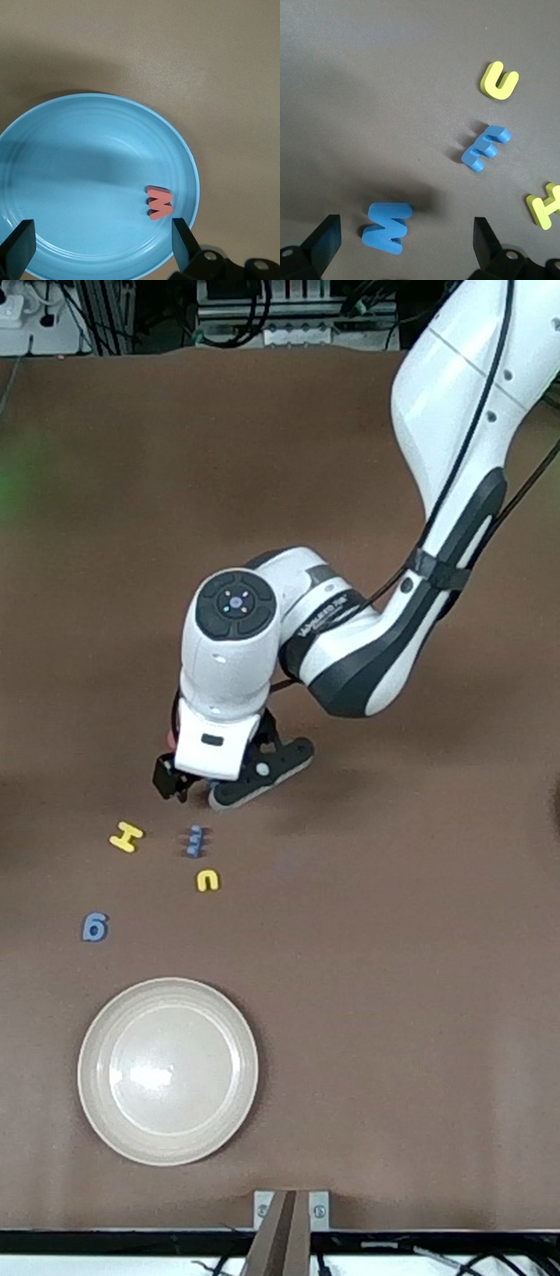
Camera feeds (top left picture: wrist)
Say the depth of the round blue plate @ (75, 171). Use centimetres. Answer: That's 22.5 cm.
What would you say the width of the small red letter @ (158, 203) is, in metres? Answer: It measures about 0.023 m.
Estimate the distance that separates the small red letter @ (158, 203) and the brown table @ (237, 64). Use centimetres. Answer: 15.2 cm or so.
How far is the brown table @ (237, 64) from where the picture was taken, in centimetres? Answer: Roughly 21.4 cm.
